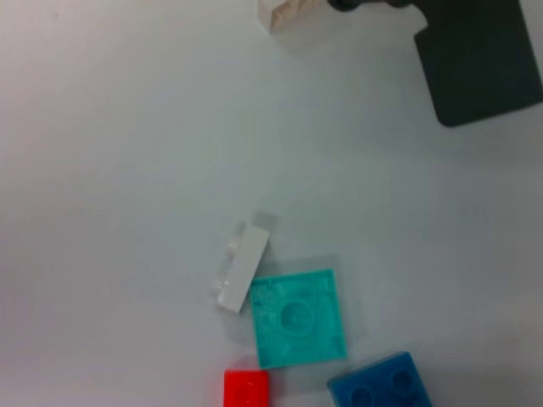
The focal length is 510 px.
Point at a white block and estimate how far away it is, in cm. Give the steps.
Position in the image: (236, 284)
Edges: (226, 309), (259, 228)
Apparent span = sqrt((259 - 226)^2 + (309 - 228)^2) = 87 px
Actual span: about 3.2 cm
Distance from the camera = focal length * actual span / apparent span = 510 * 3.2 / 87 = 18.8 cm
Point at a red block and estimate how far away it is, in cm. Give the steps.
Position in the image: (246, 386)
Edges: (224, 388), (267, 388)
Apparent span = 267 - 224 = 43 px
Actual span: about 1.5 cm
Distance from the camera = focal length * actual span / apparent span = 510 * 1.5 / 43 = 17.8 cm
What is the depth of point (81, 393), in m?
0.183
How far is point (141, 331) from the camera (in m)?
0.190
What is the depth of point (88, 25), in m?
0.220
